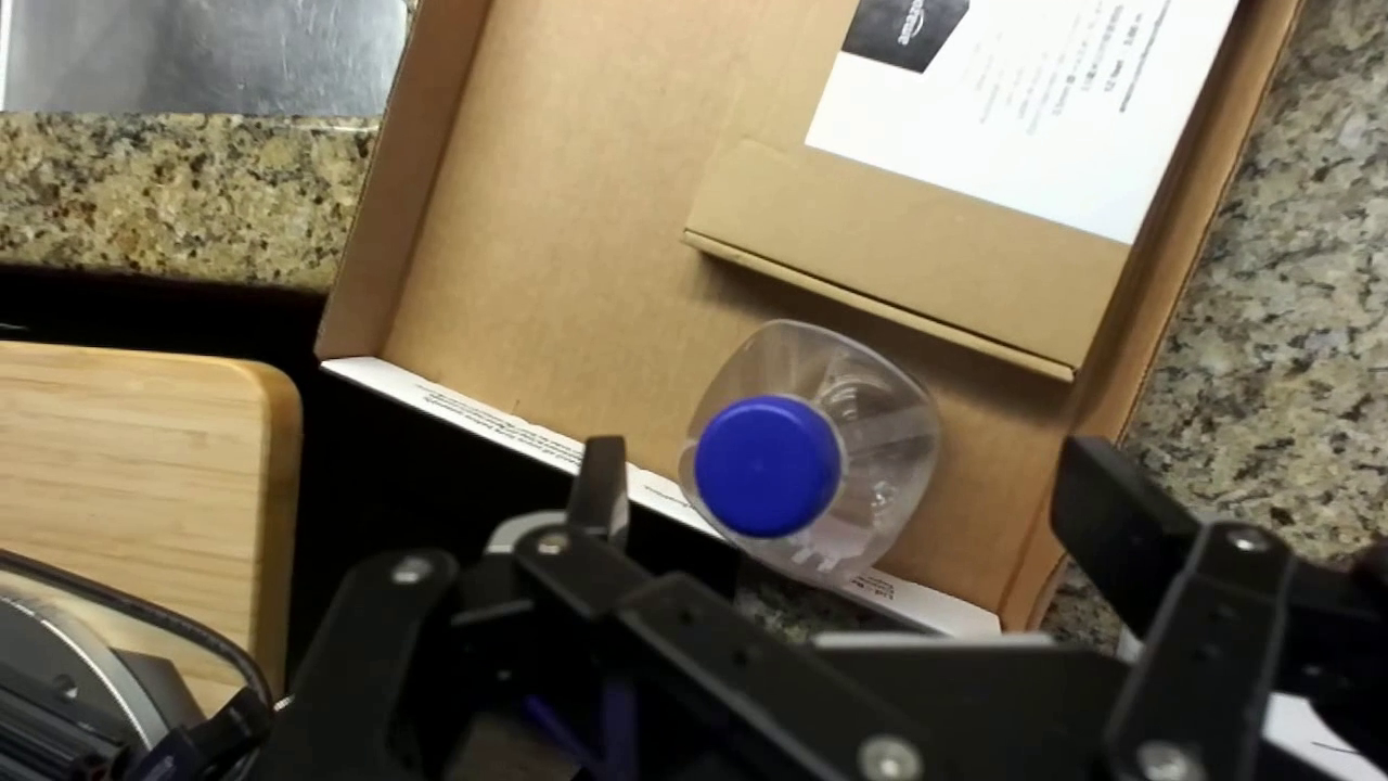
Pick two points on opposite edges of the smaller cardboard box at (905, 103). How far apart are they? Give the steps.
Physical span ~ 16.1 cm
Edges: (754, 48), (1156, 194)
Span in the image = sqrt((1156 - 754)**2 + (194 - 48)**2) = 428 px
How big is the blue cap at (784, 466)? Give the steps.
Physical span ~ 3.0 cm
Edges: (694, 466), (839, 466)
Span in the image = 839 - 694 = 145 px
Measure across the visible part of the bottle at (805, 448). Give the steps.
Physical span ~ 6.2 cm
Edges: (710, 385), (909, 518)
Span in the image = sqrt((909 - 710)**2 + (518 - 385)**2) = 239 px
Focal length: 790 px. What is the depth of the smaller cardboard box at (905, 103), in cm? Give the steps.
Distance from the camera = focal length * physical span / span in the image = 790 * 16.1 / 428 = 29.7 cm
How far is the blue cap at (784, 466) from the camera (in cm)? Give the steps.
Distance from the camera = focal length * physical span / span in the image = 790 * 3.0 / 145 = 16.3 cm
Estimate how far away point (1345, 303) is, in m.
0.292
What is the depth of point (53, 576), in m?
0.318
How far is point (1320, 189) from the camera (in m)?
0.294
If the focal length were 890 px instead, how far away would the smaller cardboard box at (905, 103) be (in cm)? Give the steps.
Distance from the camera = focal length * physical span / span in the image = 890 * 16.1 / 428 = 33.5 cm
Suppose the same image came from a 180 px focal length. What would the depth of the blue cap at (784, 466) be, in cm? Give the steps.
Distance from the camera = focal length * physical span / span in the image = 180 * 3.0 / 145 = 3.7 cm
